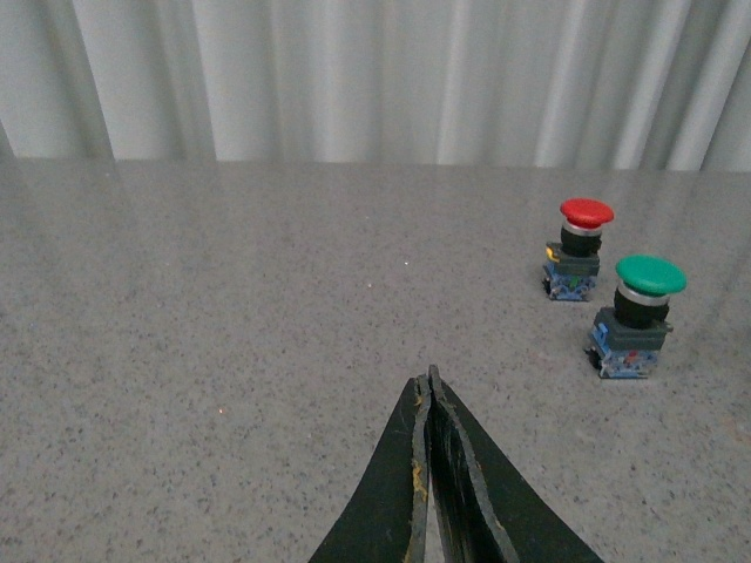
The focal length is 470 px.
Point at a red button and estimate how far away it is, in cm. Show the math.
Location: (584, 214)
Endpoints: (561, 210), (613, 217)
Apparent size = √((613 - 561)² + (217 - 210)²) = 52 px
Real size ≈ 3.6 cm
Distance = focal length × real size / apparent size = 470 × 3.6 / 52 = 32.5 cm
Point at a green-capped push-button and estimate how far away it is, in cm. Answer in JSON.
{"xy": [653, 276], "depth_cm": 26.8}
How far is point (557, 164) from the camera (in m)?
0.668
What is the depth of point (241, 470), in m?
0.240
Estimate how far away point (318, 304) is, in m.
0.371
